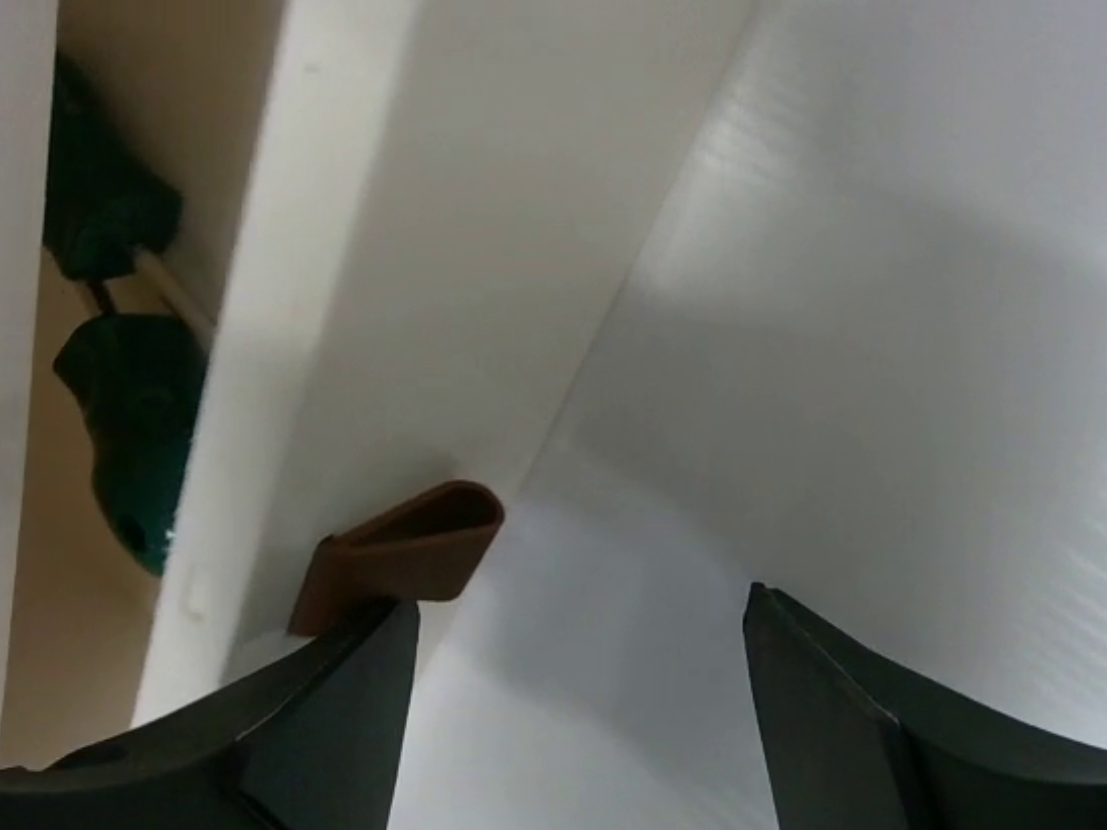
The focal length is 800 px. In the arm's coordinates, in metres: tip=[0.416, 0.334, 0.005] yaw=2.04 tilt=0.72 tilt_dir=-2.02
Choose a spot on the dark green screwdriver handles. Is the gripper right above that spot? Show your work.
Dark green screwdriver handles: pixel (127, 428)
Where the gripper would land: (623, 572)
Gap right in the image ~ -0.097 m
Gap up in the image ~ 0.029 m
Image right, in the arm's axes = (cos(yaw), sin(yaw)) = (cos(2.04), sin(2.04)) = (-0.452, 0.892)
Image up, in the arm's axes = (-sin(yaw), cos(yaw)) = (-0.892, -0.452)
Move = gap right * image right + gap up * image up = -0.097 * (-0.452, 0.892) + 0.029 * (-0.892, -0.452) = (0.018, -0.100) m
Target = tip + move = (0.416, 0.334) + (0.018, -0.100) = (0.434, 0.234) m
Length of the move = sqrt(0.018**2 + (-0.100)**2) = 0.102 m
Lined up (within 0.02 m)? 0.102 >= 0.02, so no
